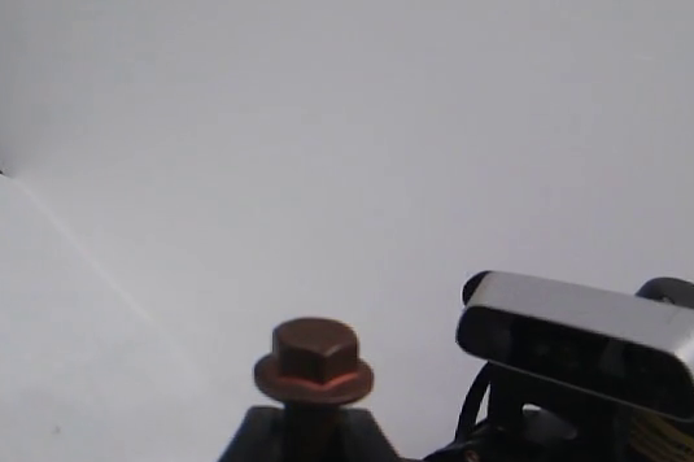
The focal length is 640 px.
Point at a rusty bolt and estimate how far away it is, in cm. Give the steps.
Pixel: (314, 366)
Endpoints: (260, 362), (362, 362)
Size in the image = 362 - 260 = 102 px
True size: about 1.7 cm
Distance from the camera = focal length * true size / size in the image = 640 * 1.7 / 102 = 10.7 cm
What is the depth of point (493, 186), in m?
0.650
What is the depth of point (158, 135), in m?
0.735
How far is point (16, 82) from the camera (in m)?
0.767
